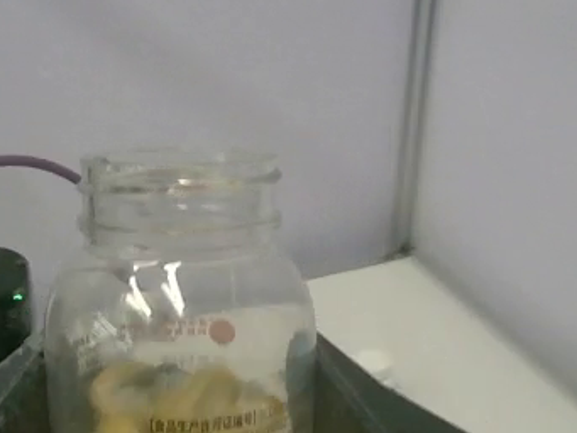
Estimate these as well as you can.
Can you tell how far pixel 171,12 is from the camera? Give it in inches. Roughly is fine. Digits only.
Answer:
34
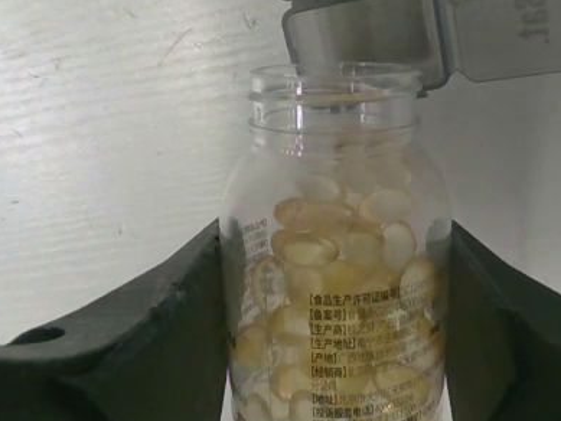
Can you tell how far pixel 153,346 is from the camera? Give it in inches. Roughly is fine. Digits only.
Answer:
3
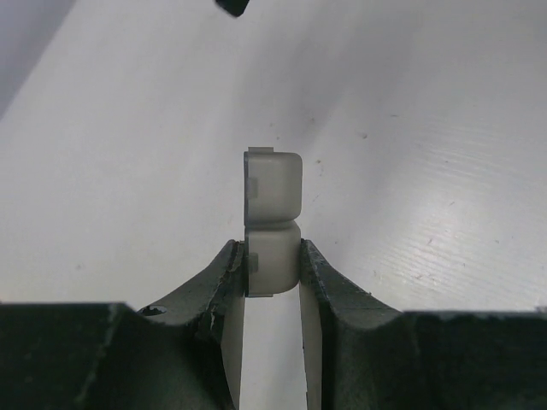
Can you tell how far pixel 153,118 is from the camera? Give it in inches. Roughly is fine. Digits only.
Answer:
15
